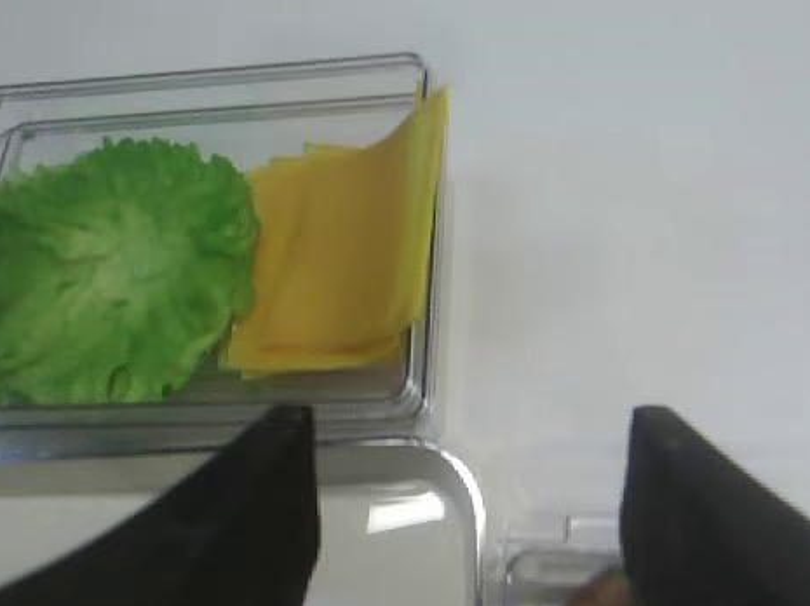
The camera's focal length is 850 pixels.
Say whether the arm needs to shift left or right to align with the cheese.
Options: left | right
left
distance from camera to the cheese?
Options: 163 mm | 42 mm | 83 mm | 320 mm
320 mm
